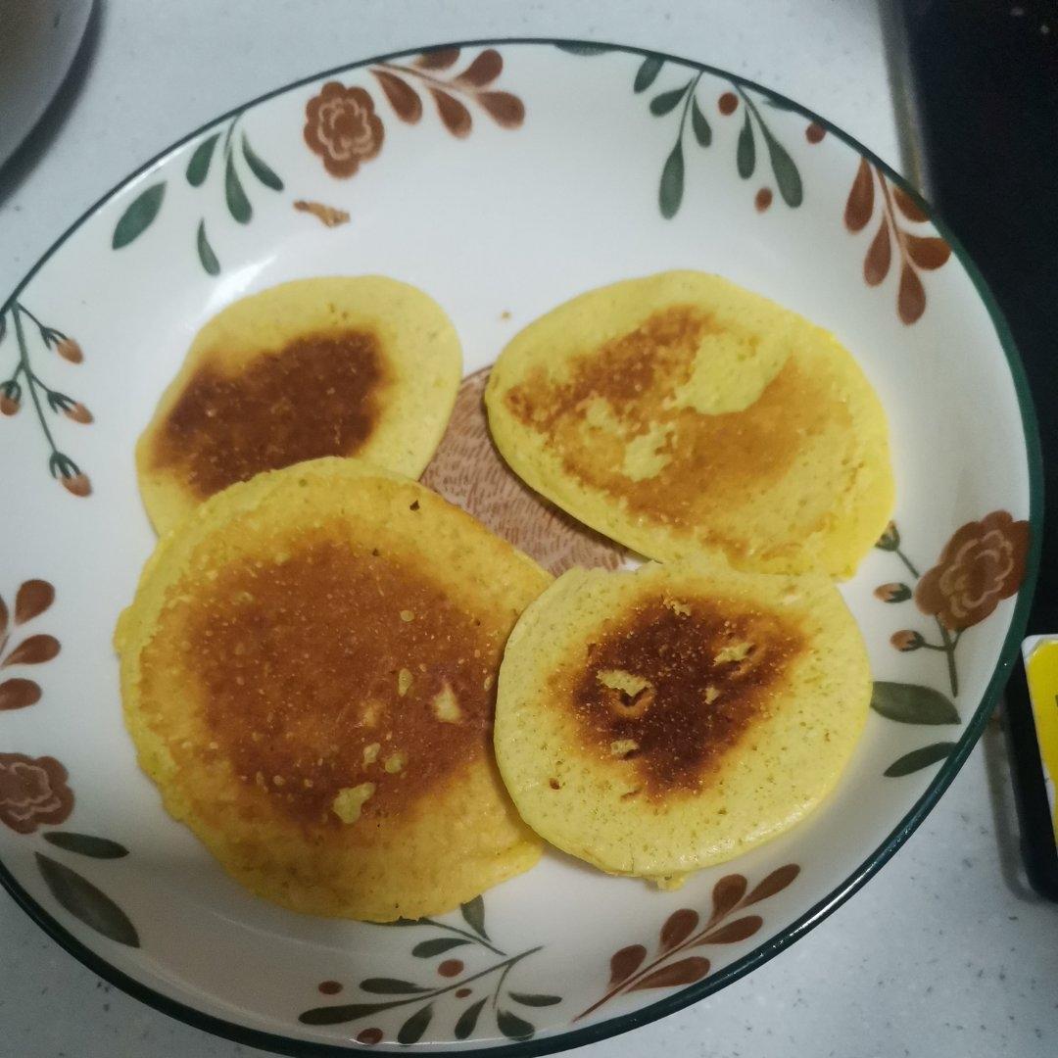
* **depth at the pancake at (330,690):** 11.4 inches
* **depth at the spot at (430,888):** 11.0 inches
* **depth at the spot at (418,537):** 11.9 inches
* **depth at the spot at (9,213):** 14.3 inches
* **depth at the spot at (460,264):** 13.2 inches
